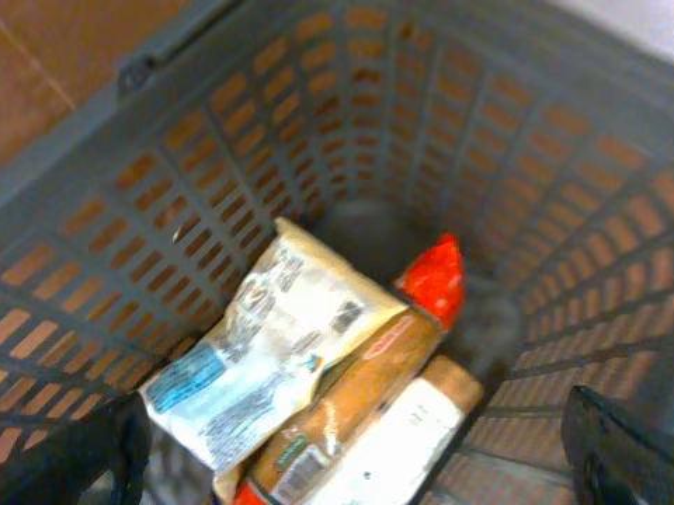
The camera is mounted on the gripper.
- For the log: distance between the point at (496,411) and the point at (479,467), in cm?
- They're about 5.6 cm apart.
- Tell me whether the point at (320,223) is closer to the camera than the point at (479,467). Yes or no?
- No.
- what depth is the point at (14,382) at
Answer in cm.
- 27.4 cm.
